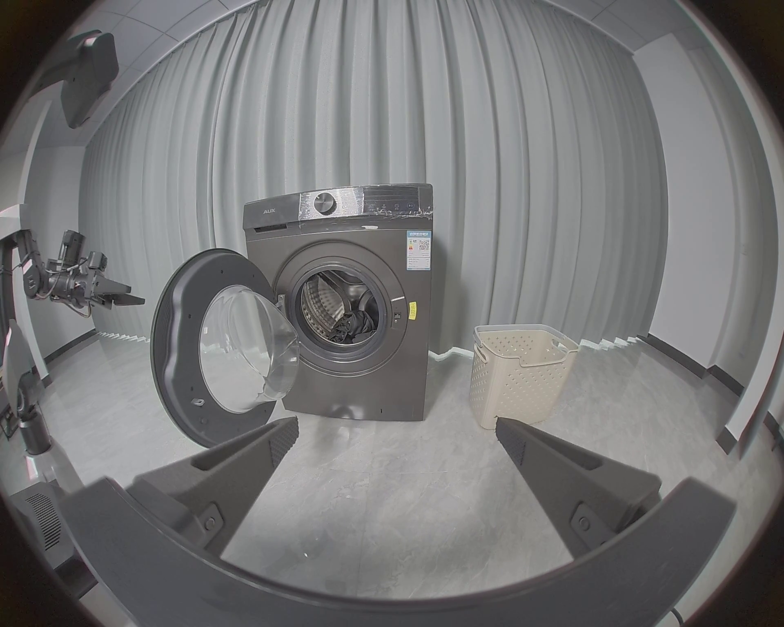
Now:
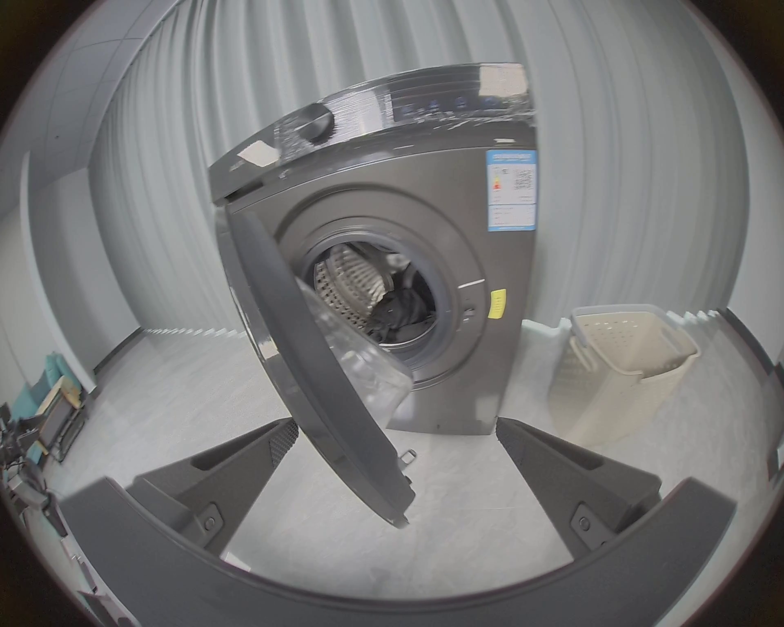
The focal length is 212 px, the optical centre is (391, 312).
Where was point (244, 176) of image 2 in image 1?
[274, 219]
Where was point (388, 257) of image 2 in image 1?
[350, 289]
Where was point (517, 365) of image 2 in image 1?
[446, 378]
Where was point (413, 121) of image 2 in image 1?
[373, 213]
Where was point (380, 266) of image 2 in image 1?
[343, 295]
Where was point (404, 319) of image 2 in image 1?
[358, 329]
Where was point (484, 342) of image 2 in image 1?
[407, 336]
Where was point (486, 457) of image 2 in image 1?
[420, 437]
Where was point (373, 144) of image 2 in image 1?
[352, 221]
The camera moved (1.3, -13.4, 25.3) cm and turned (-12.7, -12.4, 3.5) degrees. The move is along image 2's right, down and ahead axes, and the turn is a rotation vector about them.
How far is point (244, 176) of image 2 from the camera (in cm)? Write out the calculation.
Same point in image 1: (274, 219)
Lens distortion: too large to triangulate
Depth ≈ 29.5 cm
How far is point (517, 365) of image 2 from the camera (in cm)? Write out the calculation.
Same point in image 1: (446, 378)
Lens distortion: too large to triangulate
Depth ≈ 78.6 cm
